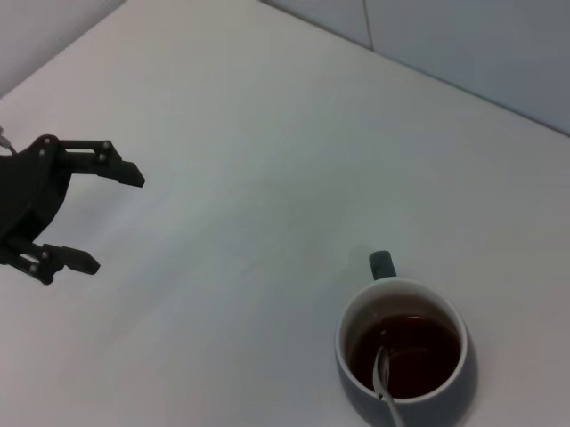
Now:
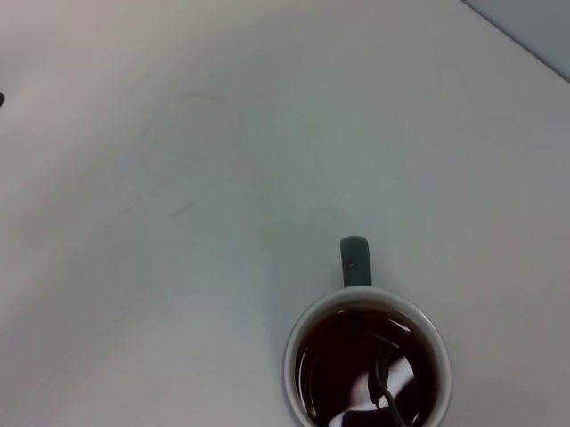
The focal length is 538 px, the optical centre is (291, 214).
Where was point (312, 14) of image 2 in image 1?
[333, 113]
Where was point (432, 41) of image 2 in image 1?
[429, 115]
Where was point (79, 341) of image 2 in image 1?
[178, 379]
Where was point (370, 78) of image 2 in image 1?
[385, 149]
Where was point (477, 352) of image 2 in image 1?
[507, 343]
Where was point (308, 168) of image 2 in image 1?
[345, 222]
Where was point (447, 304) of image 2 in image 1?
[474, 308]
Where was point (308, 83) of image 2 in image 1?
[337, 160]
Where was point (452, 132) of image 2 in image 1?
[456, 177]
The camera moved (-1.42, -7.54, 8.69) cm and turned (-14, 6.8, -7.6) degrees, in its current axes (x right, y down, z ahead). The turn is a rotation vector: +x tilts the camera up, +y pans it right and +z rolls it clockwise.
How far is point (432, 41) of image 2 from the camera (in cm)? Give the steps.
Same point in image 1: (429, 115)
Lens distortion: small
With the camera's turn undone = (429, 115) rotated by (14, -6.8, 7.6) degrees = (392, -9)
Shift in y = -9 - 41 = -50 px
Pixels from centre = -9 - 214 = -223 px
Depth = (focal length * move down - pixels from centre * move ahead) / shift = (538 * (-7.54) - (-223) * 8.69) / (-50) = (-4056.52 - (-1937.87)) / (-50) = -2118.65 / (-50) = 42.4 cm
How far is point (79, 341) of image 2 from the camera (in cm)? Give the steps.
Same point in image 1: (178, 379)
Lens distortion: small
With the camera's turn undone = (178, 379) rotated by (14, -6.8, 7.6) degrees = (103, 226)
Shift in y = 226 - 341 = -115 px
Pixels from centre = 226 - 214 = 12 px
Depth = (focal length * move down - pixels from centre * move ahead) / shift = (538 * (-7.54) - 12 * 8.69) / (-115) = (-4056.52 - 104.28) / (-115) = -4160.8 / (-115) = 36.2 cm
